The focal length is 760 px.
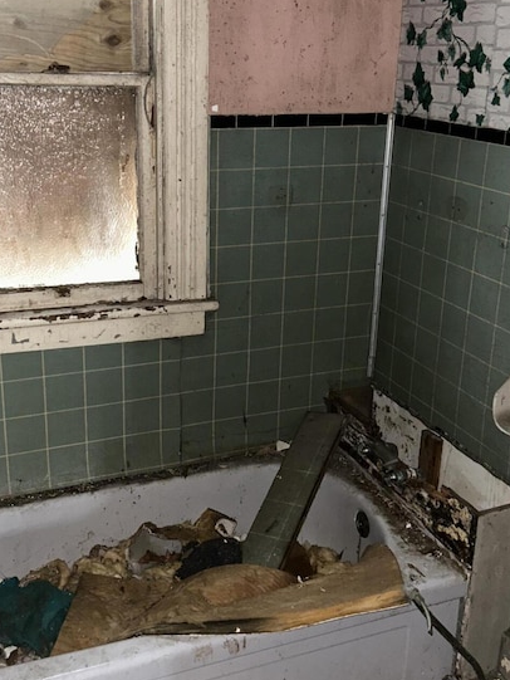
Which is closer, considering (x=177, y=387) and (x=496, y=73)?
(x=496, y=73)

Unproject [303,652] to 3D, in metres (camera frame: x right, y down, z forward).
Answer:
(0.14, 0.92, 2.31)

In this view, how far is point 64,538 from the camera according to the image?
288 centimetres

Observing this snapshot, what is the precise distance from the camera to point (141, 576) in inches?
111

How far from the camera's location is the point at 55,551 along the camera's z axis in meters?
2.87

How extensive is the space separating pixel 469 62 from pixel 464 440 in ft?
4.27

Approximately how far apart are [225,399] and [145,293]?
1.86ft

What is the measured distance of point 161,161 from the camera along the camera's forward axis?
2670mm

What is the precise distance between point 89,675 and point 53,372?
108 cm

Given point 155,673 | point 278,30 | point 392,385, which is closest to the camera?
point 155,673

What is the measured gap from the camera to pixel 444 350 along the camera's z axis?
110 inches

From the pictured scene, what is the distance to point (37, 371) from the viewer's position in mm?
2745

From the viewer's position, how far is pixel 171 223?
2.73m

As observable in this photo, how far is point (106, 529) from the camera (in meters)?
2.93

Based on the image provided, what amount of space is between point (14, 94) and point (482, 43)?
1.54 meters

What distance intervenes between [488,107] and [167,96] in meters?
1.07

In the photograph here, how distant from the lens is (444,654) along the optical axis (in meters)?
2.53

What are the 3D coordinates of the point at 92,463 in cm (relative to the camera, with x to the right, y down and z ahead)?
(-63, 47, 295)

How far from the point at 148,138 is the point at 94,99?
226 millimetres

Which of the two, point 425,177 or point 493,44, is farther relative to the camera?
point 425,177

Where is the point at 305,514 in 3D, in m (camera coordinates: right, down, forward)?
(0.18, 0.62, 2.74)

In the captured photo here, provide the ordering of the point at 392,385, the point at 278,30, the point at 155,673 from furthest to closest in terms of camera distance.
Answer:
the point at 392,385 → the point at 278,30 → the point at 155,673
